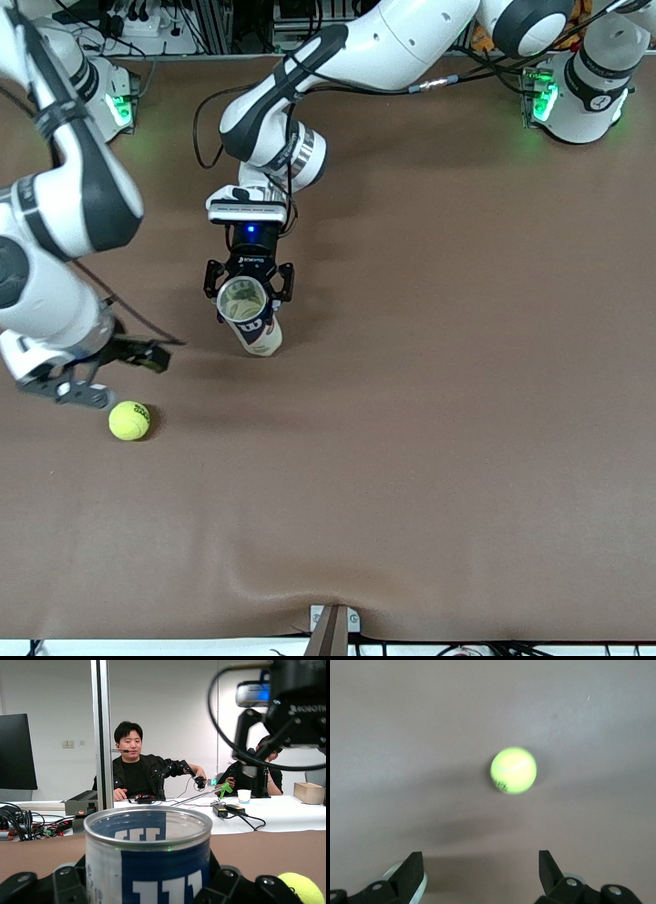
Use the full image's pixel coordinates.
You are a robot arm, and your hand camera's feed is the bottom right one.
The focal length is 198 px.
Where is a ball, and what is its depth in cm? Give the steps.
Position in the image: (513, 769)
Endpoints: (513, 747), (513, 794)
Apparent span = 794 − 747 = 47 px
Real span ≈ 6.8 cm
Distance = focal length × real span / apparent span = 198 × 6.8 / 47 = 28.6 cm
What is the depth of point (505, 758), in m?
0.278
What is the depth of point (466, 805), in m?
0.341
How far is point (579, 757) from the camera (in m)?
0.324
